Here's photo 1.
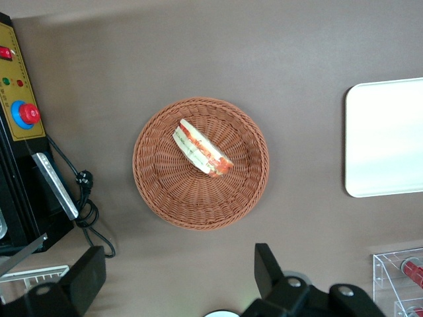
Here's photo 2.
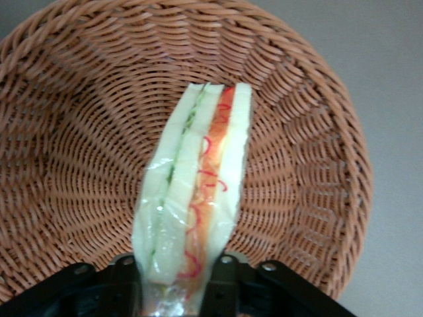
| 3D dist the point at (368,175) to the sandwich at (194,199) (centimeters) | 12.5 |
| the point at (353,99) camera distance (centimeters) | 21.7 |
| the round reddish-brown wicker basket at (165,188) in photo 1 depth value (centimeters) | 59.9 |
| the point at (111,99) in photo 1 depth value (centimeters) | 57.5 |
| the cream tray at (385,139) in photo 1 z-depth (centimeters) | 57.8 |
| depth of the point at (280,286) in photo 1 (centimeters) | 10.3 |
